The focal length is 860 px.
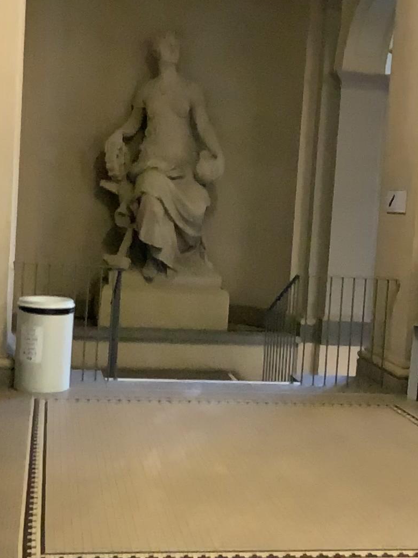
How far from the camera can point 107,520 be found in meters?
4.30

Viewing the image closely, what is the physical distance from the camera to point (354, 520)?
4483 millimetres

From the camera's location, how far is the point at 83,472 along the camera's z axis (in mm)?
4995

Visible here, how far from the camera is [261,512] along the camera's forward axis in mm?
4530

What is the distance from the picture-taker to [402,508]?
4692 millimetres

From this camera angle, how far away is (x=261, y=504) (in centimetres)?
465
